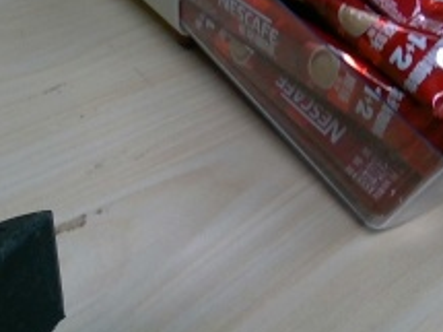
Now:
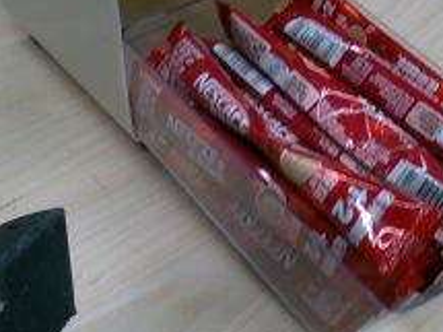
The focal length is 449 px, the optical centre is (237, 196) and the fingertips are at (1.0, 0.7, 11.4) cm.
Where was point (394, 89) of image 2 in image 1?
out of view
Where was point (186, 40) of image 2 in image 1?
out of view
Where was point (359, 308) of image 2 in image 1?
[408, 174]
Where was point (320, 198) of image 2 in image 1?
[378, 47]
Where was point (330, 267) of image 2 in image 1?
[382, 124]
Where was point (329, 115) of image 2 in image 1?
out of view
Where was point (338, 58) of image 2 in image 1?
out of view
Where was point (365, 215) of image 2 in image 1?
[424, 60]
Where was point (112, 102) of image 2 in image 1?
out of view
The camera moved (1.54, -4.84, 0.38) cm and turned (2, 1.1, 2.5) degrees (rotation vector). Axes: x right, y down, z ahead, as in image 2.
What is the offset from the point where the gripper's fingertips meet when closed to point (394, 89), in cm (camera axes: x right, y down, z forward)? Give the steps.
In image 1: out of view, so can't triangulate
Depth by eye ≈ 20.7 cm
Right of the camera = (x - centre x) * depth / focal length = (394 - 237) * 20.7 / 449 = 7.2 cm
Down from the camera = (y - centre y) * depth / focal length = (89 - 196) * 20.7 / 449 = -4.9 cm
Offset = (right, down, depth) - fingertips = (7.2, -4.9, 20.7) - (1.0, 0.7, 11.4) = (6.2, -5.6, 9.3) cm
Is that point where the fingertips would close? no
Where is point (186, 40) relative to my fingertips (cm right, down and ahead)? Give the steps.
In image 1: out of view, so can't triangulate
Depth by eye ≈ 20.5 cm
Right of the camera = (x - centre x) * depth / focal length = (186 - 237) * 20.5 / 449 = -2.3 cm
Down from the camera = (y - centre y) * depth / focal length = (40 - 196) * 20.5 / 449 = -7.1 cm
Offset = (right, down, depth) - fingertips = (-2.3, -7.1, 20.5) - (1.0, 0.7, 11.4) = (-3.3, -7.8, 9.1) cm
Is that point where the fingertips would close? no
